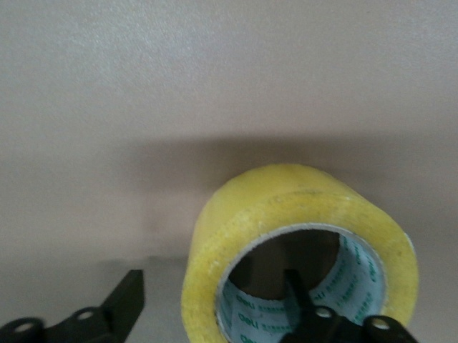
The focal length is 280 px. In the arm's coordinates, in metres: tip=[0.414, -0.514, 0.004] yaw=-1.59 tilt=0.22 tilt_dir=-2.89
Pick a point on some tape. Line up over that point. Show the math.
Tape: pixel (275, 201)
Going straight down, the gripper lands at: (213, 279)
Offset right in the image ≈ 0.028 m
Offset up in the image ≈ 0.065 m
Image right, in the arm's axes = (cos(yaw), sin(yaw)) = (cos(-1.59), sin(-1.59)) = (-0.019, -1.000)
Image up, in the arm's axes = (-sin(yaw), cos(yaw)) = (1.000, -0.019)
Move = offset right × image right + offset up × image up = 0.028 × (-0.019, -1.000) + 0.065 × (1.000, -0.019) = (0.064, -0.029) m
Goal = tip + move = (0.414, -0.514) + (0.064, -0.029) = (0.478, -0.543) m
Distance to move = √(0.064² + (-0.029)²) = 0.070 m
Lined up before the move (within 0.02 m)? 0.070 ≥ 0.02, so no
